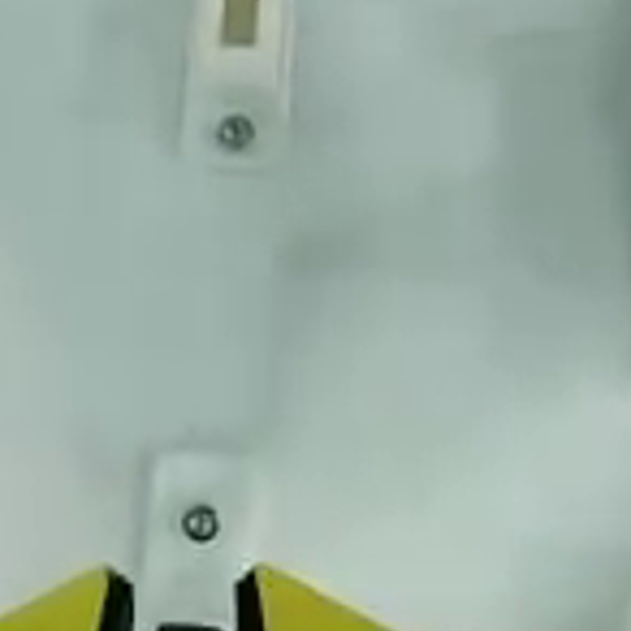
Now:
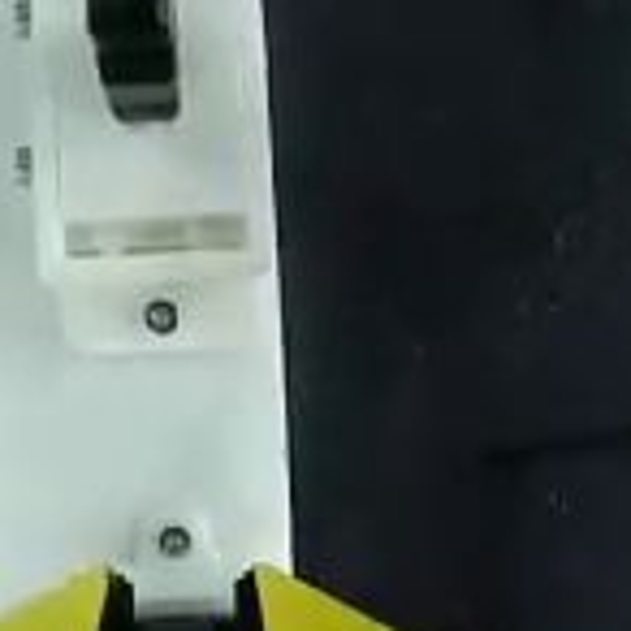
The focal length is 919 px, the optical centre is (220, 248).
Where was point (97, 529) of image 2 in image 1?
[626, 558]
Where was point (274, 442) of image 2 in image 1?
out of view
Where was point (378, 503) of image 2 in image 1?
out of view
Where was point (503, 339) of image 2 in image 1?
out of view
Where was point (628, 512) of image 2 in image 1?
out of view
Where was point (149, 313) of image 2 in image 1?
out of view
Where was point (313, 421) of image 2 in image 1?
out of view
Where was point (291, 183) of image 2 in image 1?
out of view
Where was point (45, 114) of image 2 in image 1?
out of view
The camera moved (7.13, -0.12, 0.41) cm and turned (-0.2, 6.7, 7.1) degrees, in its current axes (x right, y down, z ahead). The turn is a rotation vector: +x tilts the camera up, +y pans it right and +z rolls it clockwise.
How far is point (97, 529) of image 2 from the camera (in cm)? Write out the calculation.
Match in image 1: (626, 558)
Lens distortion: too large to triangulate
Depth ≈ 12.7 cm
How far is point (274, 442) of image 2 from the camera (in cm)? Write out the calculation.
Match in image 1: out of view, so can't triangulate
Depth ≈ 12.8 cm
